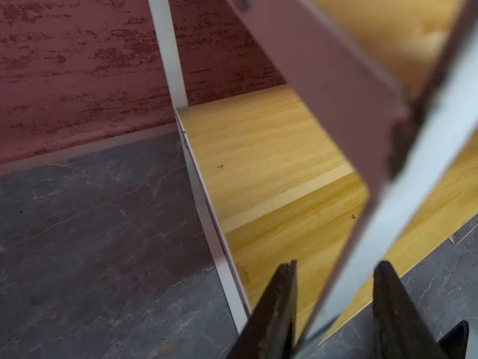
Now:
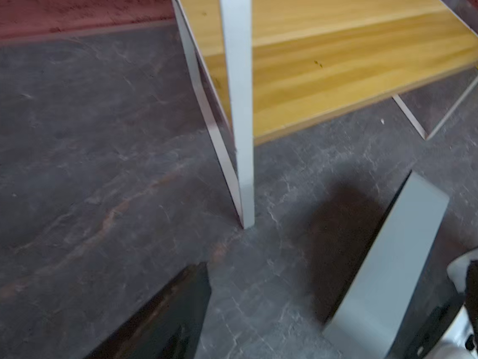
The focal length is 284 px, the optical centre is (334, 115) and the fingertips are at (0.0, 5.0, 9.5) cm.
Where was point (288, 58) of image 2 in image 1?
[321, 217]
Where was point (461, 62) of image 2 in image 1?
out of view
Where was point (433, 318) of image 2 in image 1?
out of view
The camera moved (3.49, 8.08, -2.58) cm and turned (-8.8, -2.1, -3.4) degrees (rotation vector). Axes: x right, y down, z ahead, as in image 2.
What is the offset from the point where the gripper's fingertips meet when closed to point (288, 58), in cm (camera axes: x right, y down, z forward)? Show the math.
Same point in image 1: (321, 217)
Lens distortion: small, but non-square pixels can throw off triangulation
Depth by eye ≈ 23.8 cm
Right of the camera ≈ -3.9 cm
Down from the camera ≈ -4.5 cm
Offset = (right, down, depth) − fingertips = (-3.9, -4.5, 23.8) − (0.0, 5.0, 9.5) = (-3.9, -9.5, 14.3) cm
Would closing now pinch that exact spot? no
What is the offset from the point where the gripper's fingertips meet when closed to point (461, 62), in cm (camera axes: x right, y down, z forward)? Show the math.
Same point in image 1: out of view, so can't triangulate
Depth by eye ≈ 29.2 cm
Right of the camera ≈ 13.1 cm
Down from the camera ≈ -5.0 cm
Offset = (right, down, depth) − fingertips = (13.1, -5.0, 29.2) − (0.0, 5.0, 9.5) = (13.1, -10.0, 19.7) cm
Would closing now pinch that exact spot? no
